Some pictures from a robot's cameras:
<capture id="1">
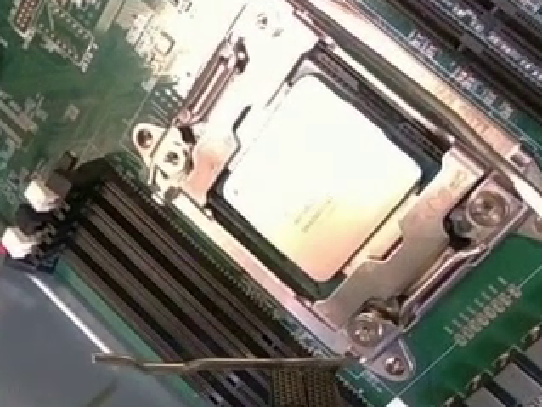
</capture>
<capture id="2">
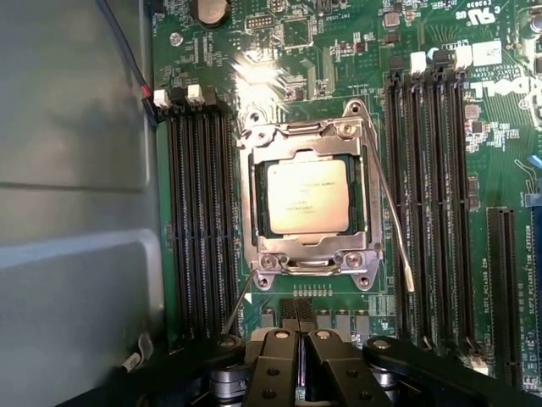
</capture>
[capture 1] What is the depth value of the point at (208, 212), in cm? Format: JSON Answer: {"result_cm": 18.8}
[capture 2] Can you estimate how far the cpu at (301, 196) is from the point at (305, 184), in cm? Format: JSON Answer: {"result_cm": 0.7}
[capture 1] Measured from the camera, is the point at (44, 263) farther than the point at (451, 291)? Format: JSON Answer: {"result": true}
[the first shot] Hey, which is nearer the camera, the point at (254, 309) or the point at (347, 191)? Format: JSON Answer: {"result": "point at (347, 191)"}
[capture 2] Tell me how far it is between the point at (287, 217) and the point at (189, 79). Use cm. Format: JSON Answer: {"result_cm": 10.2}
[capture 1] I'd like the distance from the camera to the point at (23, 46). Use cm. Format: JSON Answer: {"result_cm": 20.5}
